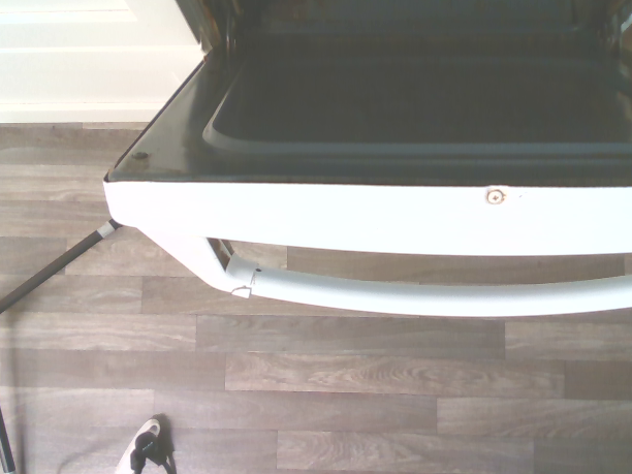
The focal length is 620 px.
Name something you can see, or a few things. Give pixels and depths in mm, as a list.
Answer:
- floor (393,391): 1075 mm
- long handle (425,299): 436 mm

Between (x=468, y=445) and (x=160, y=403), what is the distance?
1.737 feet

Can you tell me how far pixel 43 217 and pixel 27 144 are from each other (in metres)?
0.142

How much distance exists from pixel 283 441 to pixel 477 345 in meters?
0.370

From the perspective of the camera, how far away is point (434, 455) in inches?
41.96

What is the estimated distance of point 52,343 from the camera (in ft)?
3.628

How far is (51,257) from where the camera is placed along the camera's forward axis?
3.720 ft

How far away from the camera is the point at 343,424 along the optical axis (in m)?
1.074

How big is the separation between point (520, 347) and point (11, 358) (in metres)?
0.881

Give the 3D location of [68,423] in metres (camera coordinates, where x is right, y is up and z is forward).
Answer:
(-0.428, -0.324, 1.093)

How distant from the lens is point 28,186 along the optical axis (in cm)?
115.4

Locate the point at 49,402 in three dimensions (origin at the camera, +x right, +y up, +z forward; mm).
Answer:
(-464, -287, 1097)

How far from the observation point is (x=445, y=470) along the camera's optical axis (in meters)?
1.064

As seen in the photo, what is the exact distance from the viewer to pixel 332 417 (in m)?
1.076

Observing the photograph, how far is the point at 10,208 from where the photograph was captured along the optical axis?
3.777 feet
